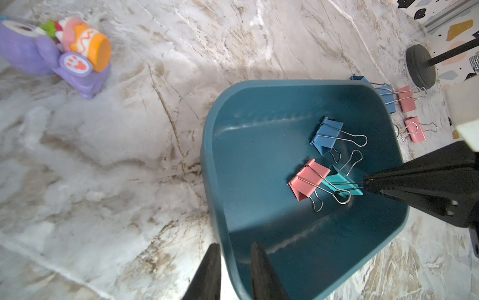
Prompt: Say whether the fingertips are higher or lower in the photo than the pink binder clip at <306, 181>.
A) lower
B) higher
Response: A

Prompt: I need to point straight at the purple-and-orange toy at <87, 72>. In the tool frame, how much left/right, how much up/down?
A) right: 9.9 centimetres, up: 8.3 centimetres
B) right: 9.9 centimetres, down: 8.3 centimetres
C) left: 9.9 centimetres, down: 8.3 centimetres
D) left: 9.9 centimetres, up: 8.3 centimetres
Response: D

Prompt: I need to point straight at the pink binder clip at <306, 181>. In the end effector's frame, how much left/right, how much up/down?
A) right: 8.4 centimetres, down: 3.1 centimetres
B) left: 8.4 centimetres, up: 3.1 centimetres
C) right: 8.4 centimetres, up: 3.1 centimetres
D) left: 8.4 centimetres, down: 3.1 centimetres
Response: A

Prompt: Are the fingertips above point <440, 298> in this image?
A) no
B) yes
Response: B

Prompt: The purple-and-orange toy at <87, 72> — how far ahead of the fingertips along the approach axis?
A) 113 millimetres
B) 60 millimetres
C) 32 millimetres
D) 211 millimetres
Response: B

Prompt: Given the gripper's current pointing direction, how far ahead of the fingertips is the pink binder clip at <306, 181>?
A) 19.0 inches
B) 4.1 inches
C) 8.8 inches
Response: B

